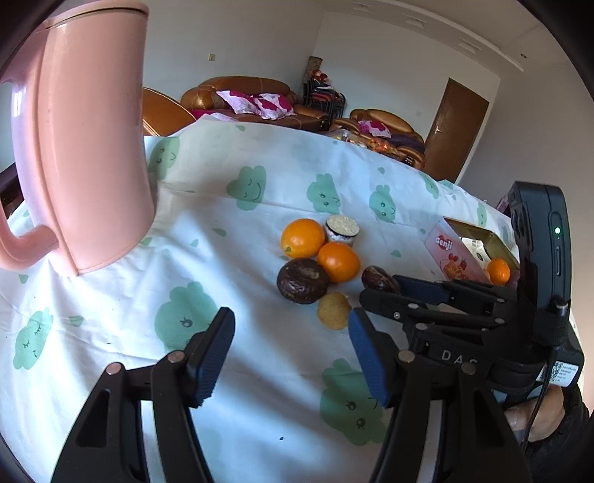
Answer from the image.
What depth would a depth sensor at the camera report for the spot at pixel (359, 67), in cm?
301.9
From this vantage point, how far off is the spot at pixel (143, 321), in cm?
12.3
Camera-to-spot at pixel (432, 116) range, in cm?
299.1
At what distance from the camera does the spot at pixel (469, 340) appear, in cm?
8.4
The spot at pixel (432, 311) is how far from the camera, in cm?
11.5
Give the depth of the spot at pixel (260, 348) relative to the camera. Measure in cm.
13.2
